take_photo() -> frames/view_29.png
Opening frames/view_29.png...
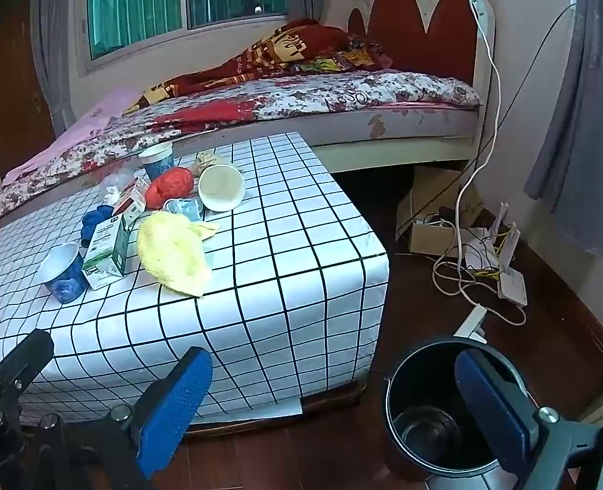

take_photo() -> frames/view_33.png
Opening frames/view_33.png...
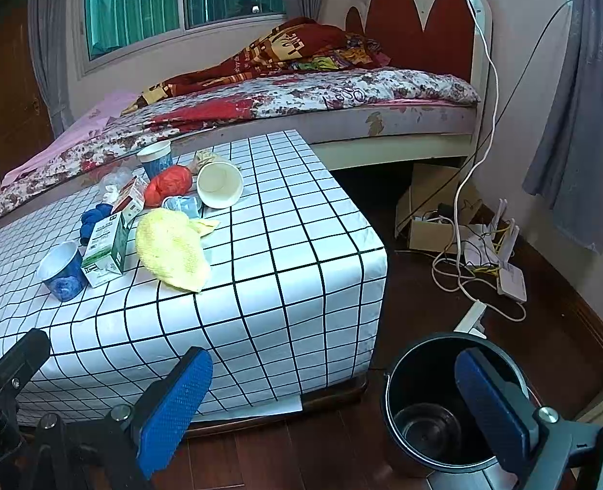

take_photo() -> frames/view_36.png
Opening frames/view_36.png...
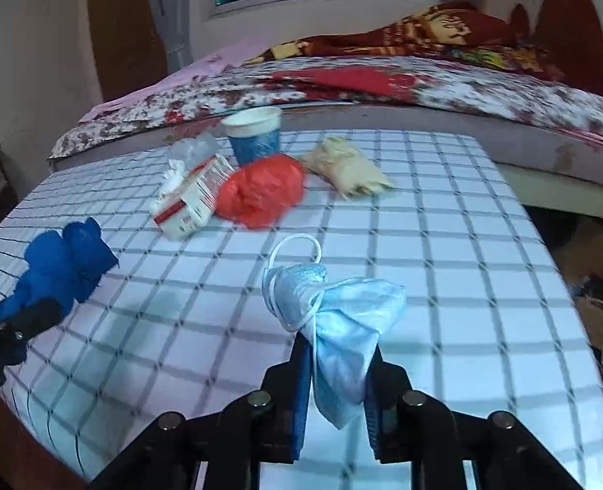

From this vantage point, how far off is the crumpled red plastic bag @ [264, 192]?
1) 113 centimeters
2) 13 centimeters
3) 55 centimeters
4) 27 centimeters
4
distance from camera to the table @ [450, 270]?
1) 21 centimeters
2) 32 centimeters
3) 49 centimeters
1
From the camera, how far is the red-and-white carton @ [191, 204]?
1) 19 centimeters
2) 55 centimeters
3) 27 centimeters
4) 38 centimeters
3
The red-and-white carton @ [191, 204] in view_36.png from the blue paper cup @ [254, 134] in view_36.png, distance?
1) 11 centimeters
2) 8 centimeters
1
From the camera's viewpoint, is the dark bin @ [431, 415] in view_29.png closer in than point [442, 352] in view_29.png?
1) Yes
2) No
2
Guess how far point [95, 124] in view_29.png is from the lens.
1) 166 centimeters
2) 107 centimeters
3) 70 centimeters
2
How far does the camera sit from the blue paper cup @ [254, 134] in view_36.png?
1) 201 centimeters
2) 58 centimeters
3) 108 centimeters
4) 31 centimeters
4
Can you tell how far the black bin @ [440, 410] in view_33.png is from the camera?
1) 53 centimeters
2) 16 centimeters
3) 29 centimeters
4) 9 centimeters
1
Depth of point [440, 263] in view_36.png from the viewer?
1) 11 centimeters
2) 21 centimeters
2
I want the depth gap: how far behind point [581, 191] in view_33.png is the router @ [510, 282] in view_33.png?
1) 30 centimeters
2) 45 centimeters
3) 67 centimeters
1
